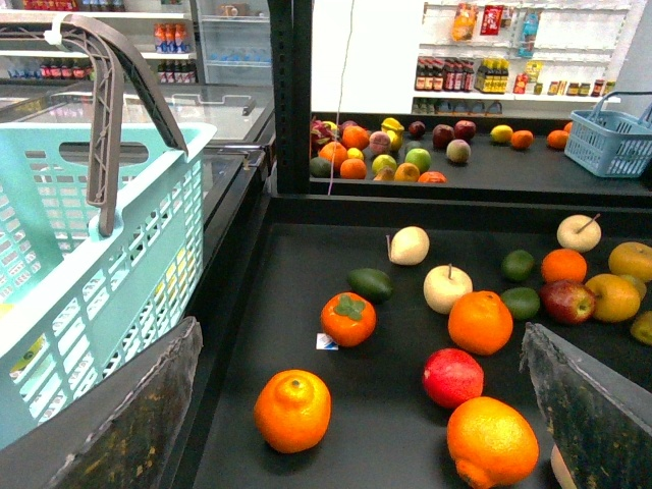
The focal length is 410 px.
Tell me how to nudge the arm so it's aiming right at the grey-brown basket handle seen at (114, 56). 13.9 cm left, 4.8 cm up
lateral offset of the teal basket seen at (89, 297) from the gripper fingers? 15.9 cm left
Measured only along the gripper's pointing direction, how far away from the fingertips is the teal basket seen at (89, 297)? Around 12.9 cm
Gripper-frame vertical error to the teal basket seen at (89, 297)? 8.6 cm down
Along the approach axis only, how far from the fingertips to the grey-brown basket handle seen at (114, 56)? Around 19.8 cm
